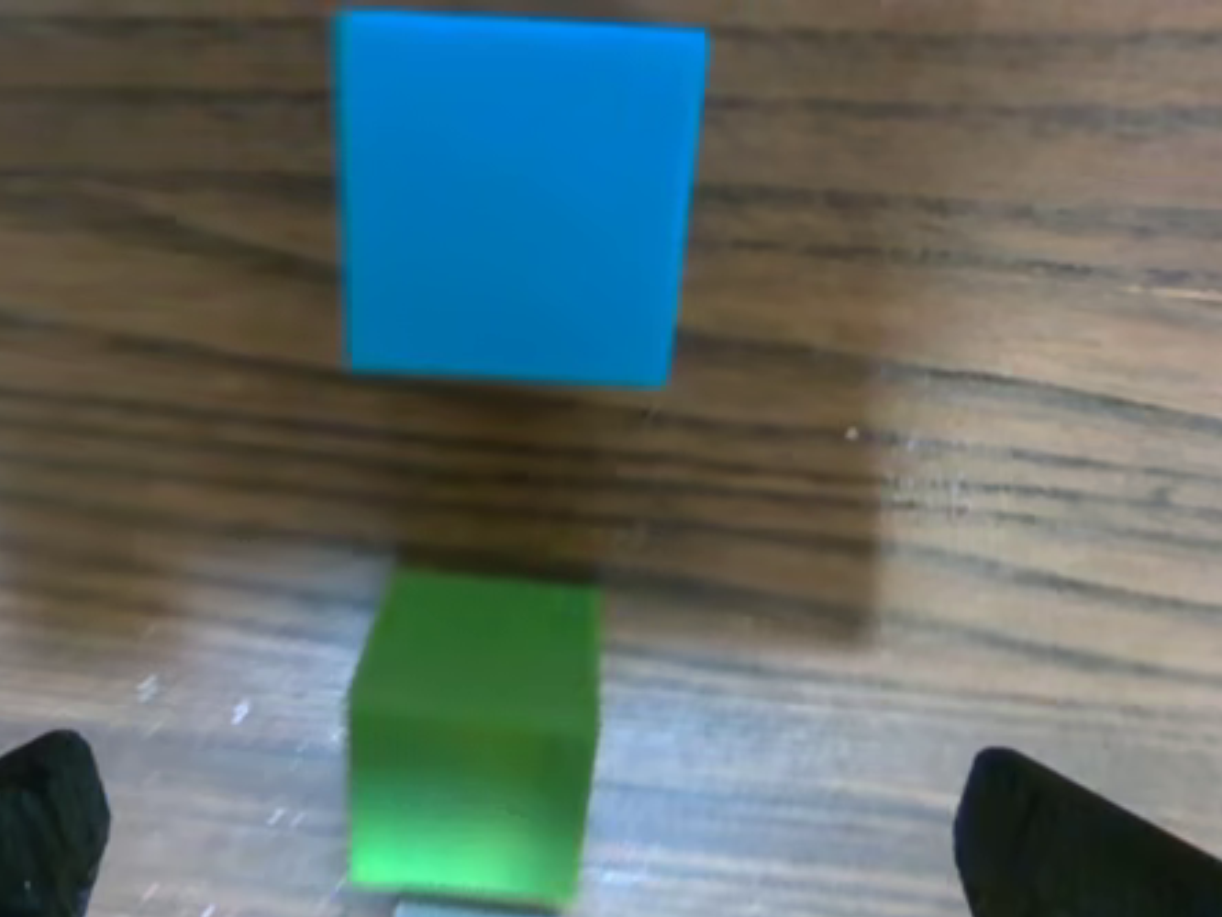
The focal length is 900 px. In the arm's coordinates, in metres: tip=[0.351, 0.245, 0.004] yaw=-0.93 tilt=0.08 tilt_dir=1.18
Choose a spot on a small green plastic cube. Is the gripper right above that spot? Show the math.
Small green plastic cube: at (477, 728)
Where the gripper would land: (527, 781)
Offset right in the image ≈ -0.005 m
Offset up in the image ≈ 0.011 m
Image right, in the arm's axes = (cos(yaw), sin(yaw)) = (cos(-0.93), sin(-0.93)) = (0.598, -0.802)
Image up, in the arm's axes = (-sin(yaw), cos(yaw)) = (0.802, 0.598)
Move = offset right · image right + offset up · image up = -0.005 · (0.598, -0.802) + 0.011 · (0.802, 0.598) = (0.006, 0.011) m
Goal = tip + move = (0.351, 0.245) + (0.006, 0.011) = (0.357, 0.256) m
Distance to move = √(0.006² + 0.011²) = 0.013 m
Lined up (within 0.02 m)? 0.013 < 0.02, so yes
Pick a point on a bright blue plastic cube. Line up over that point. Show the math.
Bright blue plastic cube: at (521, 199)
Where the gripper would land: (527, 781)
Offset right in the image ≈ -0.002 m
Offset up in the image ≈ 0.063 m
Image right, in the arm's axes = (cos(yaw), sin(yaw)) = (cos(-0.93), sin(-0.93)) = (0.598, -0.802)
Image up, in the arm's axes = (-sin(yaw), cos(yaw)) = (0.802, 0.598)
Move = offset right · image right + offset up · image up = -0.002 · (0.598, -0.802) + 0.063 · (0.802, 0.598) = (0.049, 0.039) m
Goal = tip + move = (0.351, 0.245) + (0.049, 0.039) = (0.400, 0.284) m
Distance to move = √(0.049² + 0.039²) = 0.063 m
Lined up before the move (within 0.02 m)? 0.063 ≥ 0.02, so no
